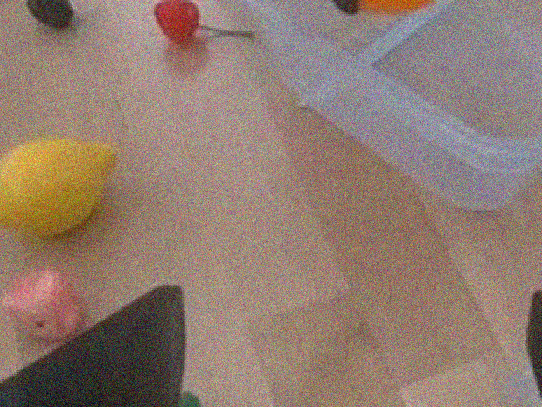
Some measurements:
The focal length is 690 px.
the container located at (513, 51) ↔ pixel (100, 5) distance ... 10 inches
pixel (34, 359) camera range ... 11 inches
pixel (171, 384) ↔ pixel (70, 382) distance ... 1 inch
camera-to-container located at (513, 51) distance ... 15 inches
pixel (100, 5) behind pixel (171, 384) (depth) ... 13 inches
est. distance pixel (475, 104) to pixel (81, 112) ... 8 inches
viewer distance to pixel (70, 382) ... 3 inches
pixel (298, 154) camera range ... 14 inches
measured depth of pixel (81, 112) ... 15 inches
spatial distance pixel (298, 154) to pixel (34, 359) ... 6 inches
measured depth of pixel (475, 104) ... 14 inches
